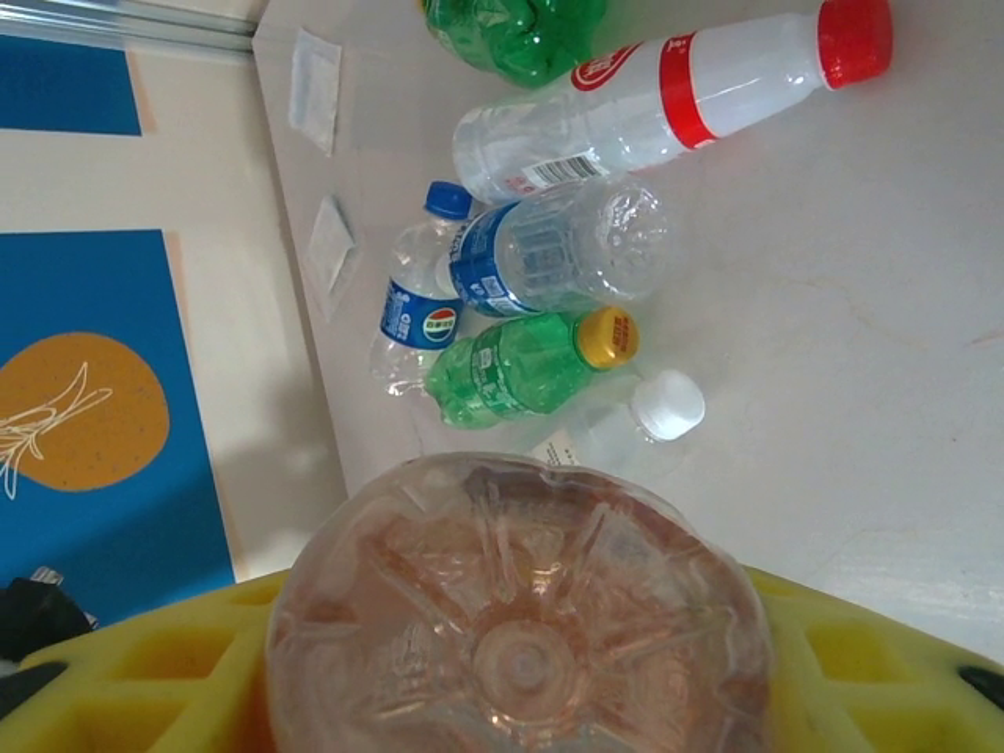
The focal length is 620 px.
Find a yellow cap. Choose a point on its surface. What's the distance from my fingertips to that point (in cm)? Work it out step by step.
Where the fingertips would meet: pixel (507, 597), depth ~ 9.4 cm
Yellow cap: pixel (607, 333), depth ~ 30.5 cm
Forward = object depth - fingertip depth = 30.5 - 9.4 = 21.1 cm
Right of the fingertips ~ 5.2 cm
Down from the fingertips ~ -5.5 cm
Straight-line distance = sqrt(forward**2 + right**2 + down**2) = sqrt(21.1**2 + 5.2**2 + (-5.5)**2) = 22.4 cm
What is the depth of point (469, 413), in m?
0.393
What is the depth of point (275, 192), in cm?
77.5
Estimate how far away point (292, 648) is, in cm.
7.3
